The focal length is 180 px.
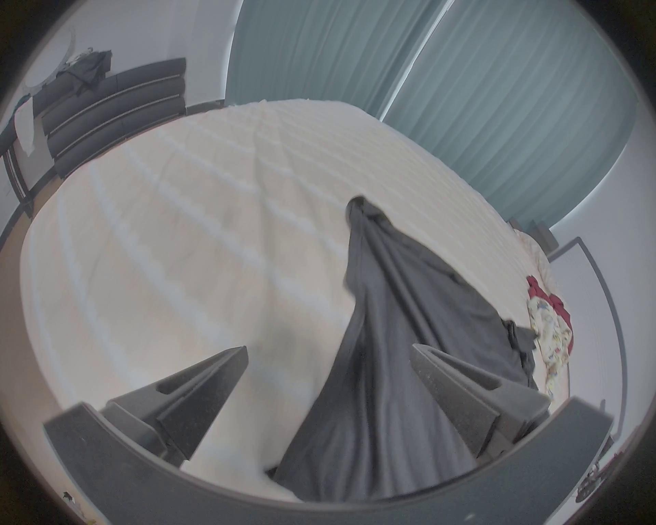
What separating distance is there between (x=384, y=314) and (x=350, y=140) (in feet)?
1.574

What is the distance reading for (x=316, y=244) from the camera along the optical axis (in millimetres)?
203

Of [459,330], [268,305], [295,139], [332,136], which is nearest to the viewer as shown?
[268,305]

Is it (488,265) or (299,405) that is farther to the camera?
(488,265)

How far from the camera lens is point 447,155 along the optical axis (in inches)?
41.02

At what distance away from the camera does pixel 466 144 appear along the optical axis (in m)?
0.919

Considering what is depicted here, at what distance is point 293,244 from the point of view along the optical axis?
193mm

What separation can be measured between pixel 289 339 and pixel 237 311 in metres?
0.050

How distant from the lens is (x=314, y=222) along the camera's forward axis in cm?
22.1

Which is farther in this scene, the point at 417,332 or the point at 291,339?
the point at 417,332

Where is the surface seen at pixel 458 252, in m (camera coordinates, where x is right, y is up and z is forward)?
(0.280, 0.021, 0.325)

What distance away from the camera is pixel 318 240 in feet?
0.680

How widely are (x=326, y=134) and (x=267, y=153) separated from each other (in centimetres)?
22.8

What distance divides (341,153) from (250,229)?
0.305 metres

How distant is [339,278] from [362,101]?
1468 millimetres

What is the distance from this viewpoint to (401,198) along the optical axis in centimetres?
34.8

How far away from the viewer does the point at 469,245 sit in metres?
0.369

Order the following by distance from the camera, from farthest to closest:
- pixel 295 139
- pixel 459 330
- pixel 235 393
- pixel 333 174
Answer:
pixel 295 139 → pixel 333 174 → pixel 459 330 → pixel 235 393

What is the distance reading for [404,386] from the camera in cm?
14.3

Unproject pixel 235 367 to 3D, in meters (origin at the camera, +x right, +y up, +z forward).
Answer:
(-0.050, -0.057, 0.081)

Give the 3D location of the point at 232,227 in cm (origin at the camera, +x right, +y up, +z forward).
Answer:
(-10.3, 3.9, 17.7)

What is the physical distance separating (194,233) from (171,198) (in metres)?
0.073

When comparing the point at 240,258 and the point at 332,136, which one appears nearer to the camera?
the point at 240,258
